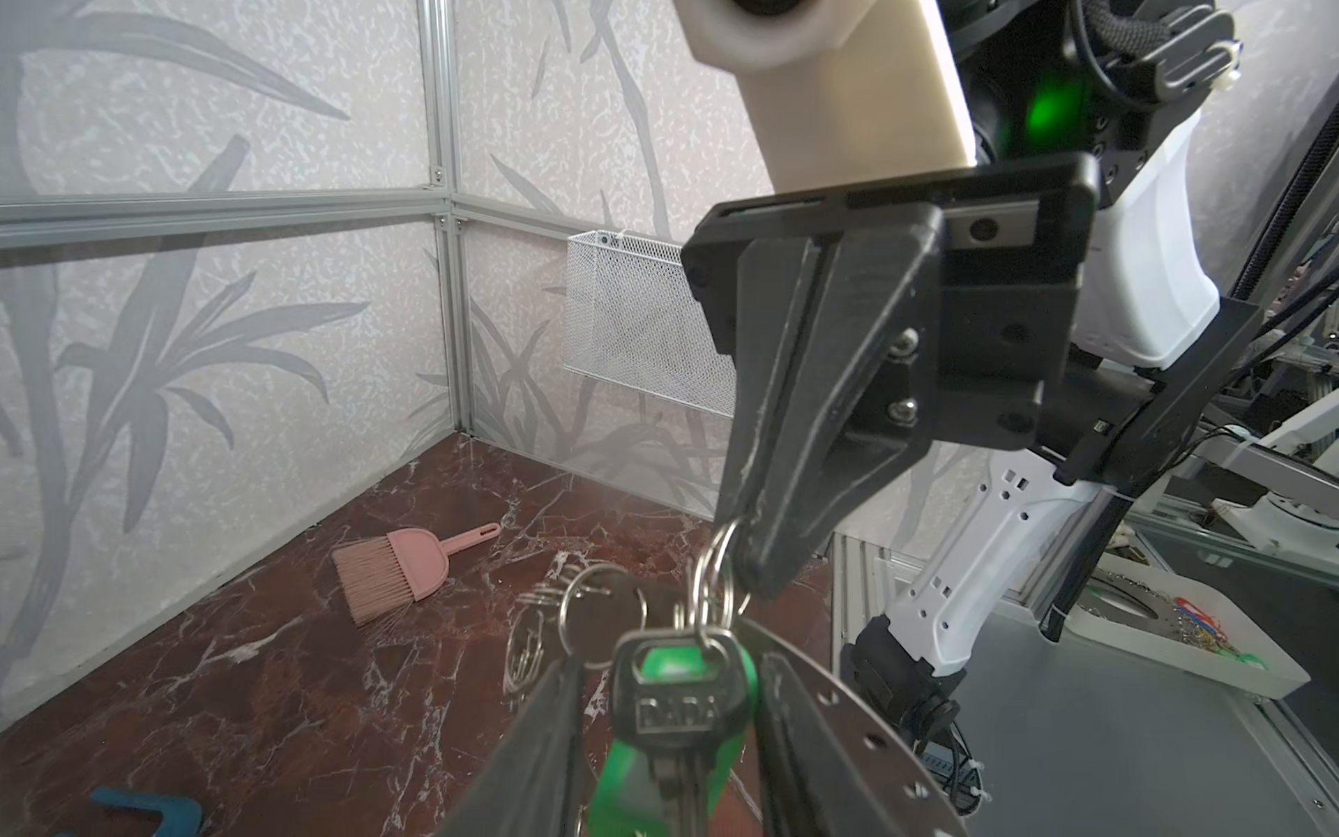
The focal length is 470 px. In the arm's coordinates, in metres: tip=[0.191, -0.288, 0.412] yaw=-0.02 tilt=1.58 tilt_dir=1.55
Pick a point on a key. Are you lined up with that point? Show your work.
Key: at (681, 713)
Where the gripper would land if it went straight down: (667, 682)
Error right in the image ≈ 0.001 m
Error up in the image ≈ -0.012 m
Image right, in the arm's axes = (cos(yaw), sin(yaw)) = (cos(-0.02), sin(-0.02)) = (1.000, -0.020)
Image up, in the arm's axes = (-sin(yaw), cos(yaw)) = (0.020, 1.000)
Move = error right * image right + error up * image up = 0.001 * (1.000, -0.020) + (-0.012) * (0.020, 1.000) = (0.001, -0.012) m
Target = tip + move = (0.191, -0.288) + (0.001, -0.012) = (0.192, -0.300) m
Length of the move = sqrt(0.001^2 + (-0.012)^2) = 0.012 m
Lined up (within 0.02 m)? 0.012 < 0.02, so yes
